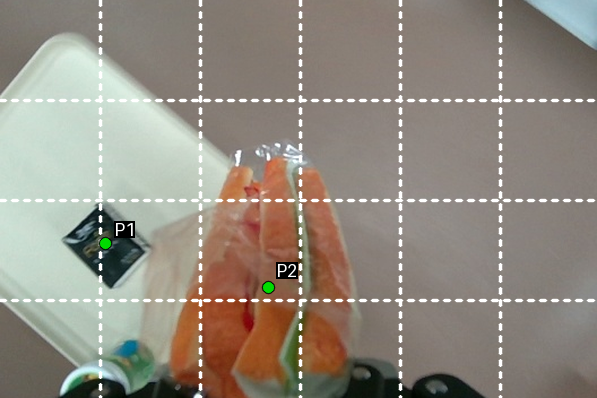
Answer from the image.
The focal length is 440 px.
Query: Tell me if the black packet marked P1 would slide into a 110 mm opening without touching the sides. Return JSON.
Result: {"result": true}
